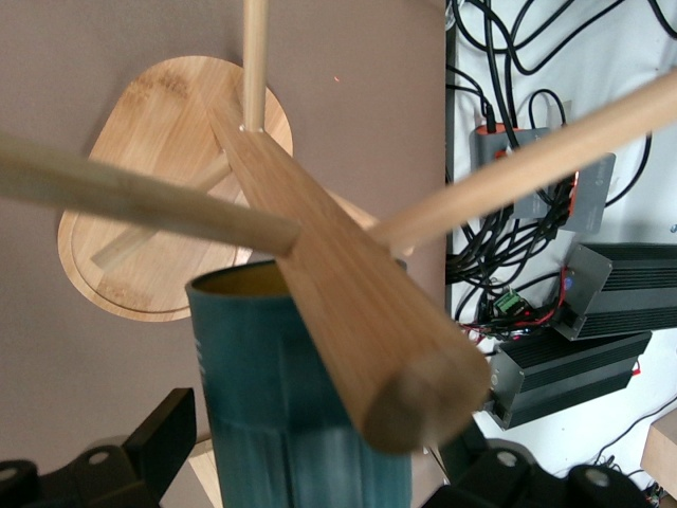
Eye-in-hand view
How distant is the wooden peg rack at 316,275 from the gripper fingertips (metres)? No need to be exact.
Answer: 0.10 m.
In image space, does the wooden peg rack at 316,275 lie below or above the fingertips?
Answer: Above.
